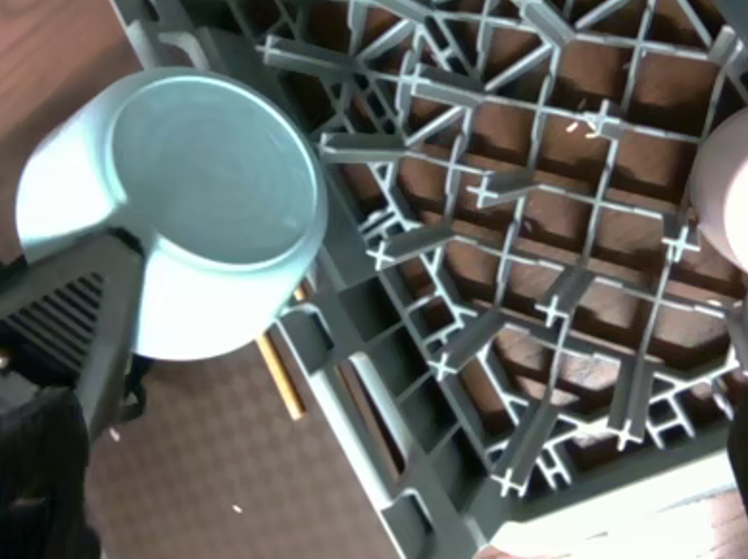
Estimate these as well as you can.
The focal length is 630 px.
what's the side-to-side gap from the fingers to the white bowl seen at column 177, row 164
Just about 85 millimetres to the left.
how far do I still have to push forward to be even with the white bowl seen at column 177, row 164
Estimated 138 millimetres.
